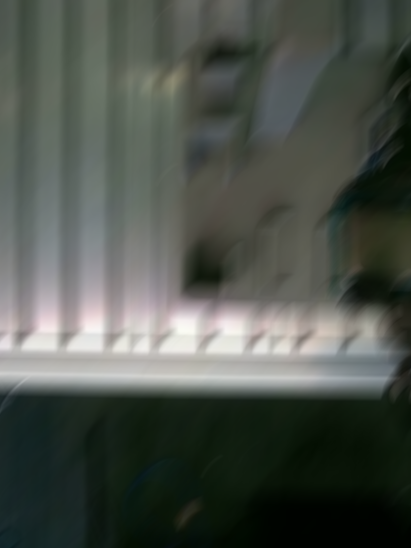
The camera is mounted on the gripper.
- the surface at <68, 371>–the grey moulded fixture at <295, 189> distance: 246 millimetres
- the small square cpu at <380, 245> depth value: 142 millimetres
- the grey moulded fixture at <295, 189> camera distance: 302 millimetres
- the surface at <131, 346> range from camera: 319 millimetres
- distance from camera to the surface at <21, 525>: 1230 millimetres
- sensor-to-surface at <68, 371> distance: 321 millimetres
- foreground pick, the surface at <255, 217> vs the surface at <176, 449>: The surface at <255, 217>
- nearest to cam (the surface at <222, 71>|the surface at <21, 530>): The surface at <222, 71>
